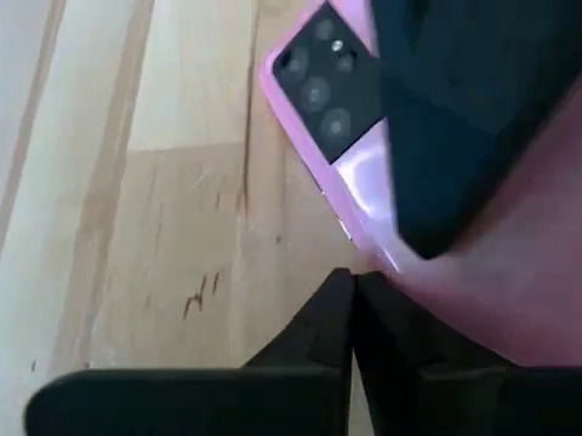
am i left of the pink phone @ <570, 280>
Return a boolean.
True
